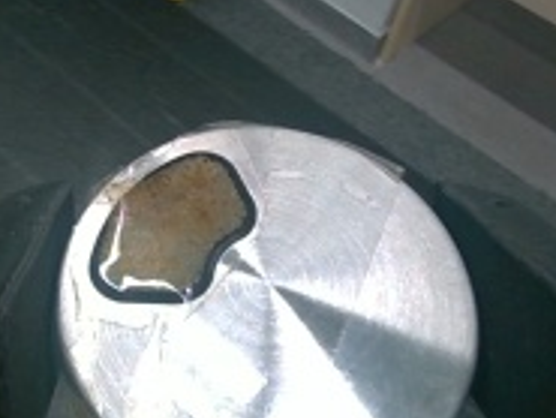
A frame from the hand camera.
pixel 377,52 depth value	193.7 cm
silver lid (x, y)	265,320
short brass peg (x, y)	not in this picture
